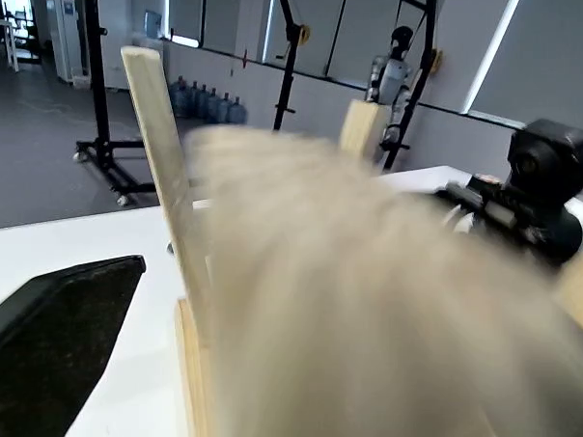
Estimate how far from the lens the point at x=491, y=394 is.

Roughly 0.072 meters from the viewpoint.

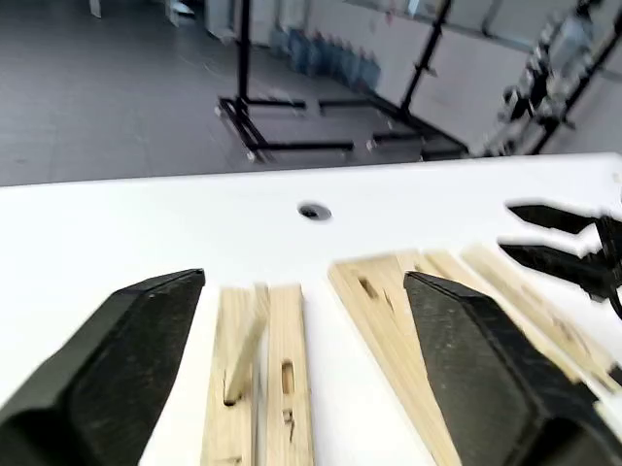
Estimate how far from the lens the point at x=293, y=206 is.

Roughly 0.484 meters from the viewpoint.

